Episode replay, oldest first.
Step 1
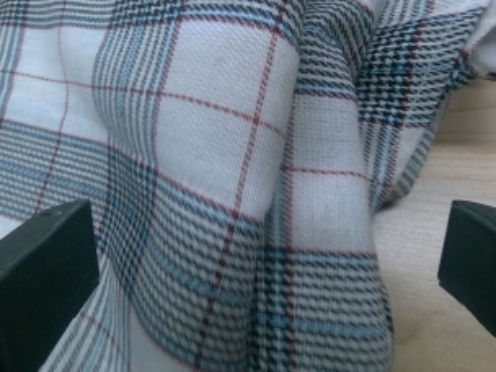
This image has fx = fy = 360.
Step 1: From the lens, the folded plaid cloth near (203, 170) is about three inches away.
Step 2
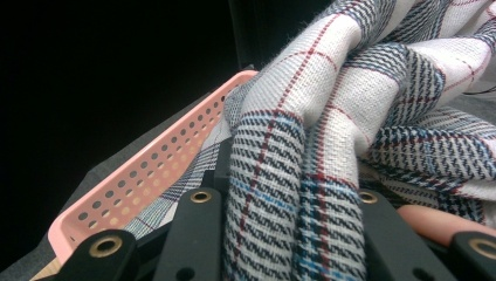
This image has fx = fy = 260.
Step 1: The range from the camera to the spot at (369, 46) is five inches.
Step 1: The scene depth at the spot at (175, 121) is three inches.
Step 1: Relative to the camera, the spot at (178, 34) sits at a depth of four inches.
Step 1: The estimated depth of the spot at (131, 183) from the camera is four inches.
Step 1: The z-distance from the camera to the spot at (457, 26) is four inches.
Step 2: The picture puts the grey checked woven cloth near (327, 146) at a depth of three inches.
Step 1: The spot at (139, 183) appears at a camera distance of four inches.
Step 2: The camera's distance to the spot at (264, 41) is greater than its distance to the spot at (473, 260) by fifty-two inches.
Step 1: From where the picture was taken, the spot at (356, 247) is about three inches away.
